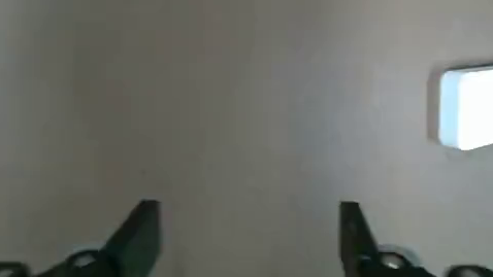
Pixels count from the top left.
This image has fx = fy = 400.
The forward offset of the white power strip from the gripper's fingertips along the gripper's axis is 30.6 centimeters.
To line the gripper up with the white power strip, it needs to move 25.5 centimeters to the right.
